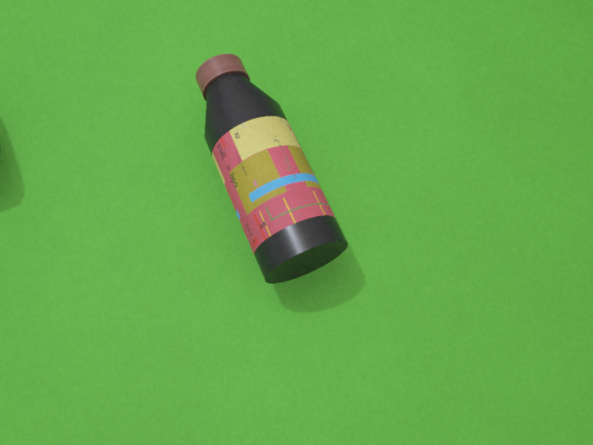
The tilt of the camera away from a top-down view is 20°.
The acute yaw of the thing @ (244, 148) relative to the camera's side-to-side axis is 66°.
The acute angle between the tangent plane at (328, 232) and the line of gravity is 54°.
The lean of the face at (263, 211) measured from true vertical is 60°.
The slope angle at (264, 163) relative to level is 4°.
